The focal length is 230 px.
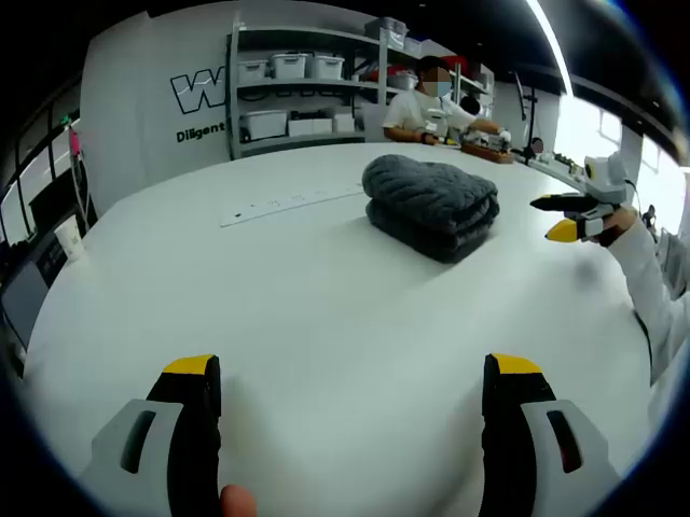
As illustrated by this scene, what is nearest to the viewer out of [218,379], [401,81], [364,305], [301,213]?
[218,379]

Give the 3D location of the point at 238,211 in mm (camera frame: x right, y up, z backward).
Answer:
(-173, 74, -323)

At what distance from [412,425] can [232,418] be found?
3.97 inches

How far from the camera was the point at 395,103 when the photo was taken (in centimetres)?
120.9

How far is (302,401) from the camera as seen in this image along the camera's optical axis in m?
0.110

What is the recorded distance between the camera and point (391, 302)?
17.7 centimetres

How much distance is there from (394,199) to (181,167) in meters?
2.493

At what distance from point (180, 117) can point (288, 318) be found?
99.91 inches

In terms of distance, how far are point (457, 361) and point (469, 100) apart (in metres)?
2.355

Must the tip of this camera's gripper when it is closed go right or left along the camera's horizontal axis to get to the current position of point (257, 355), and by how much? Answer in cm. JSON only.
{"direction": "left", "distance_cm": 5.8}

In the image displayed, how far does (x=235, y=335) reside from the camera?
144mm

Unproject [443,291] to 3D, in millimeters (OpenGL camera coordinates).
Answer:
(82, -28, -187)

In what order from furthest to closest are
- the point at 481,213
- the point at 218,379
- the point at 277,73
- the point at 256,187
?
1. the point at 277,73
2. the point at 256,187
3. the point at 481,213
4. the point at 218,379

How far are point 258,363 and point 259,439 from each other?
5.2cm

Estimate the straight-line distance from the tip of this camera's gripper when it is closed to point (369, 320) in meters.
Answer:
0.042

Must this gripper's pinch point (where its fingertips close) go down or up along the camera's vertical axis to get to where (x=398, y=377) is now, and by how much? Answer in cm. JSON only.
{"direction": "down", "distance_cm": 2.1}

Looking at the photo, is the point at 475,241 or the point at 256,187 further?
the point at 256,187

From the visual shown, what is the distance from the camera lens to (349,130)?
2.297m

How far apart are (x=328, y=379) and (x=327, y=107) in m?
2.949

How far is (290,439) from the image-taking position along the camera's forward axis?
89mm

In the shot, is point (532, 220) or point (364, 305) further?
point (532, 220)

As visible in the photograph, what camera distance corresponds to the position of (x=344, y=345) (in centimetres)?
14.4

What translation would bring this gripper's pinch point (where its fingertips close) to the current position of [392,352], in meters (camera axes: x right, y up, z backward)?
(0.031, -0.011, -0.014)

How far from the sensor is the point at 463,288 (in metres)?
0.189

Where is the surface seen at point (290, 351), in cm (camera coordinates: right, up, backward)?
(-3.9, -6.1, -13.8)

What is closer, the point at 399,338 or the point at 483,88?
the point at 399,338

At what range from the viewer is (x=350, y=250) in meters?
0.236
